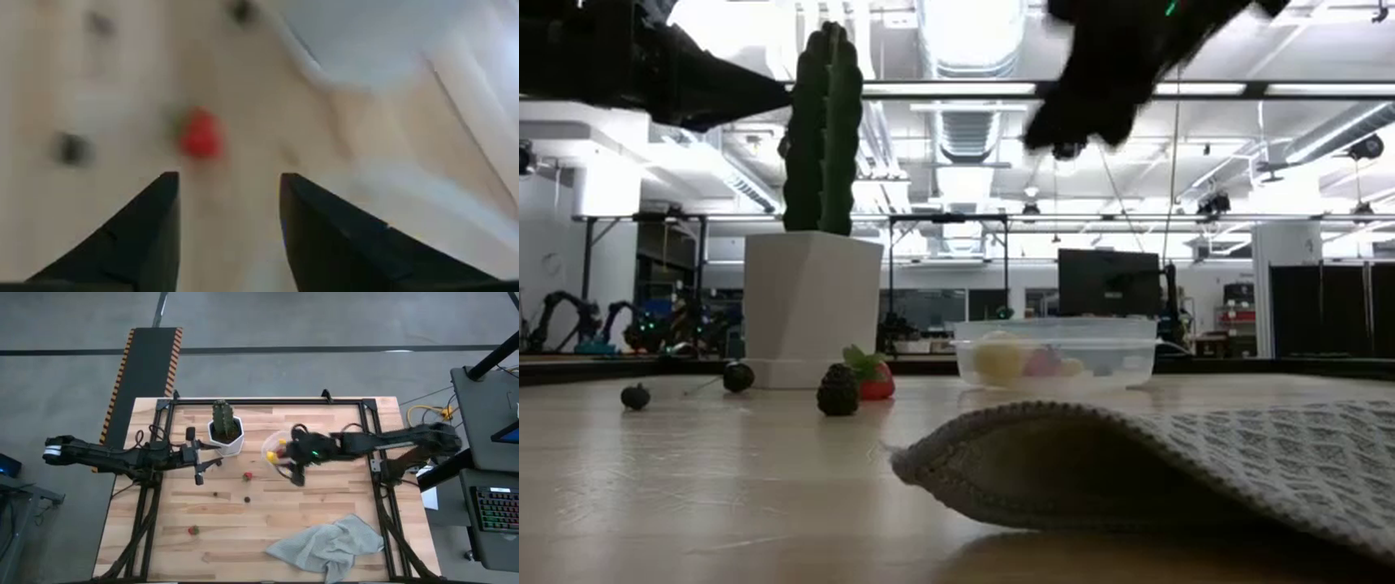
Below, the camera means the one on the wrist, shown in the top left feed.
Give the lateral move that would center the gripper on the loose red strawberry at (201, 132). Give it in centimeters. left: 1.0 centimeters
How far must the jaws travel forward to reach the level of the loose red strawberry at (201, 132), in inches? around 7.2 inches
